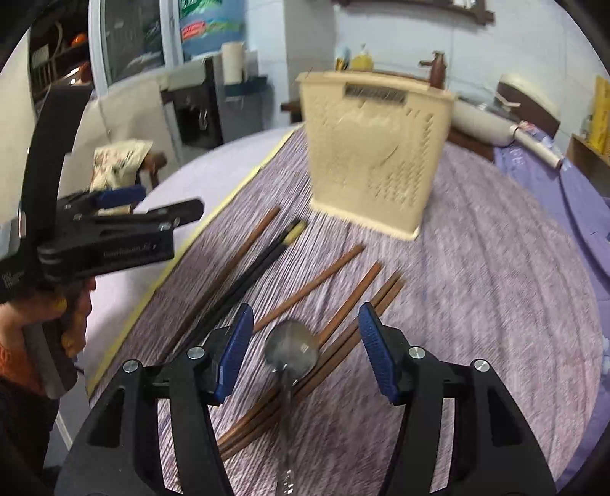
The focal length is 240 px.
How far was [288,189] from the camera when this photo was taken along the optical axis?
1.038 feet

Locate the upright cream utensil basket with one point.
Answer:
(376,153)

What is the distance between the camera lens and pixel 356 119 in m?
0.180

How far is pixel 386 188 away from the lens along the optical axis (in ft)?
0.701

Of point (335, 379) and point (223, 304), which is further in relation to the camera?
point (223, 304)

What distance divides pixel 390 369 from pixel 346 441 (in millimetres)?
90

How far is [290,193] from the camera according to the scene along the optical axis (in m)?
0.308

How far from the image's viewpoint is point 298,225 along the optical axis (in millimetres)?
252

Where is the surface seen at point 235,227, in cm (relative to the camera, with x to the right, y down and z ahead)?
(-8.0, -2.2, 26.4)

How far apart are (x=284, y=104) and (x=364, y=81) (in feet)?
2.607

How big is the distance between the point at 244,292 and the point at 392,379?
6.10 inches

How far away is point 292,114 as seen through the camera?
2.905 ft

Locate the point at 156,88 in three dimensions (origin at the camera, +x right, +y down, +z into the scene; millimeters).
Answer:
(-682, -725, 736)

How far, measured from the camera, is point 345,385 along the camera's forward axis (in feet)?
0.457

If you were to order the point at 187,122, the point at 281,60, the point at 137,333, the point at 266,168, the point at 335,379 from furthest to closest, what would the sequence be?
the point at 187,122 > the point at 281,60 > the point at 266,168 > the point at 137,333 > the point at 335,379

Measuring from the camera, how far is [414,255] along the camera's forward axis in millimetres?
220

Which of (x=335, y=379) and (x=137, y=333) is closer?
(x=335, y=379)

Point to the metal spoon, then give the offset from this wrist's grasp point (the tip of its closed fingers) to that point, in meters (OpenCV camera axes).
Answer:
(292, 350), offset (-0.009, 0.030, 0.012)

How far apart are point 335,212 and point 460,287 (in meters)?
0.160
